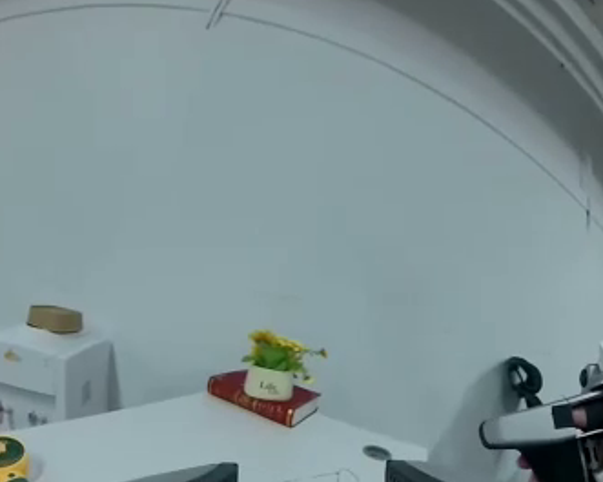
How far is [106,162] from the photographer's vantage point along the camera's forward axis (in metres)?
0.896

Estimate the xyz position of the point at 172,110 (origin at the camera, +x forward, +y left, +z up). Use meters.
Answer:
(0.979, 0.462, 0.496)

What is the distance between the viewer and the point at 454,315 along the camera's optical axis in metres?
1.084

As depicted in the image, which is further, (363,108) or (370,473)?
(363,108)

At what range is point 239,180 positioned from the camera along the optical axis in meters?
0.981

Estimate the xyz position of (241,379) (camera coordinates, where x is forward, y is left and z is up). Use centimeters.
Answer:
(70.5, 17.8, -38.5)

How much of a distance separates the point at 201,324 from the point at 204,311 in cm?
4.4

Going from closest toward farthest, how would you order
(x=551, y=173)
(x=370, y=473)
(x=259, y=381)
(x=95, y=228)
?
(x=370, y=473) < (x=259, y=381) < (x=95, y=228) < (x=551, y=173)

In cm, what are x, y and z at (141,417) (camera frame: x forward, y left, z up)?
(45.5, 35.1, -34.8)

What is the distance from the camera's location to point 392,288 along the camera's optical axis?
1033 millimetres

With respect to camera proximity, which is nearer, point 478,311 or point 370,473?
point 370,473

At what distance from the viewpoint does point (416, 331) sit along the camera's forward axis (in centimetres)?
102.5

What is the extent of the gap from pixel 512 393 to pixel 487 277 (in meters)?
0.709

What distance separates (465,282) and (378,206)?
1.769 ft

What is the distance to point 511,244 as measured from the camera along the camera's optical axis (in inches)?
49.17

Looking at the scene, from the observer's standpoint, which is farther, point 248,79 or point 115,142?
point 248,79

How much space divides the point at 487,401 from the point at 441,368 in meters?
0.413

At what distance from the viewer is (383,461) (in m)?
0.438

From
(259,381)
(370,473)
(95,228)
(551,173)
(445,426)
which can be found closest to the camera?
(370,473)

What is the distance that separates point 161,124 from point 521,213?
68.54 inches

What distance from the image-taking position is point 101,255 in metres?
0.833

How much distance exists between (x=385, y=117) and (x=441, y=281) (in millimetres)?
743

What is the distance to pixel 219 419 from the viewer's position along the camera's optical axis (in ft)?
1.730
